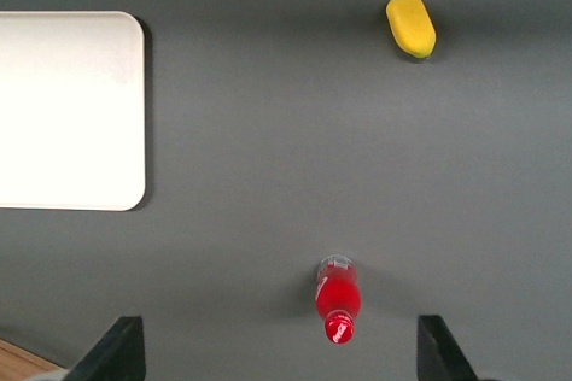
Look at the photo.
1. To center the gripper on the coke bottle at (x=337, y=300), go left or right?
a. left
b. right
b
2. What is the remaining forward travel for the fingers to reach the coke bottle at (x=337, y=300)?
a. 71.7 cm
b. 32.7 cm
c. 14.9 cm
b
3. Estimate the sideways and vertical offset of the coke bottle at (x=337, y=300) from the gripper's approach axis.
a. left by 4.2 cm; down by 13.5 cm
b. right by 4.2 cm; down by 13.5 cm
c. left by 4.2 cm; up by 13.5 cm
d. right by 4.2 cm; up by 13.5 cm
b
